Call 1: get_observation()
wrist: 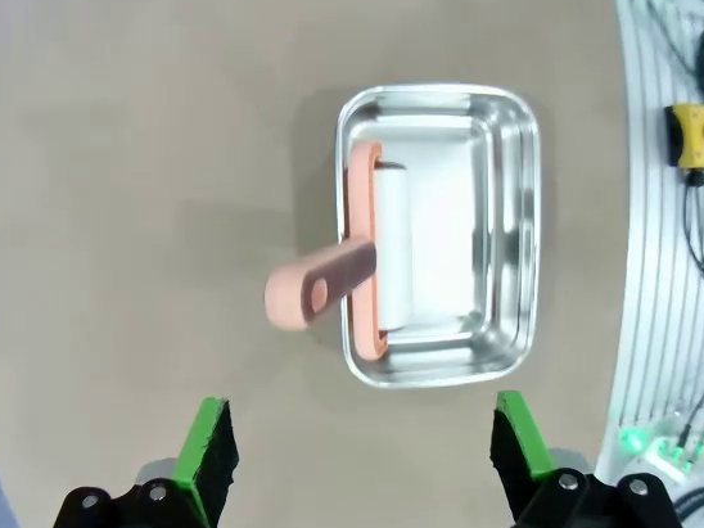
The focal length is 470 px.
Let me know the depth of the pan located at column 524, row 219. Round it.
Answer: 29 centimeters
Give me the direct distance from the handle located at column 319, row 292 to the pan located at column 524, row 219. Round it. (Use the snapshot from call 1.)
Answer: 17 centimeters
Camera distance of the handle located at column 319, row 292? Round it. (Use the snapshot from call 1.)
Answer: 18 centimeters
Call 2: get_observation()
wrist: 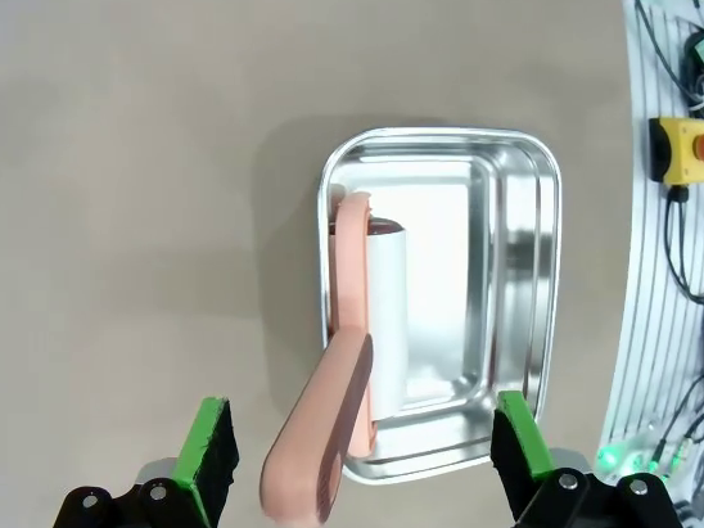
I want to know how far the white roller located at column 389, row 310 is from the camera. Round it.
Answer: 23 centimeters
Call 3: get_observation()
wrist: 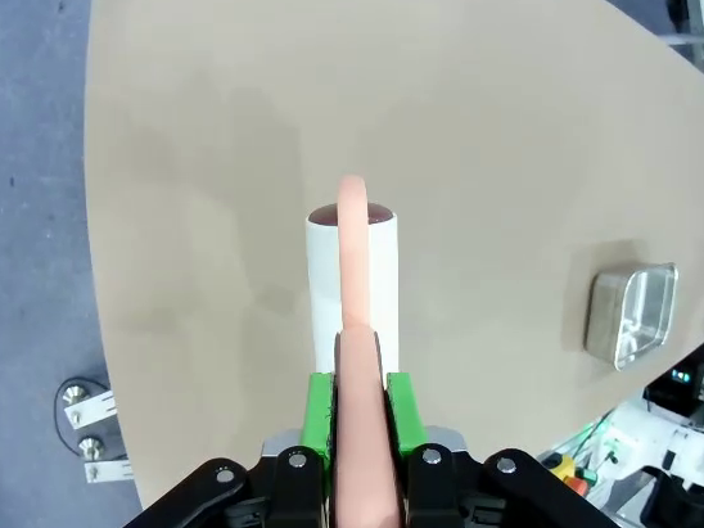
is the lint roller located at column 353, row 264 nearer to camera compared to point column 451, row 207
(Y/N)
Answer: Y
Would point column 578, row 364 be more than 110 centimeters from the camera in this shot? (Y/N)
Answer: N
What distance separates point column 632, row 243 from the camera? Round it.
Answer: 58 centimeters
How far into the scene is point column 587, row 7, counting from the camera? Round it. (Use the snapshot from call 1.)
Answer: 31 centimeters
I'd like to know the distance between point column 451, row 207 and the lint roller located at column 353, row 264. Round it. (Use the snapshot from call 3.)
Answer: 23 centimeters
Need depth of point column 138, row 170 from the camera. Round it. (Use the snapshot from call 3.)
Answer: 26 centimeters
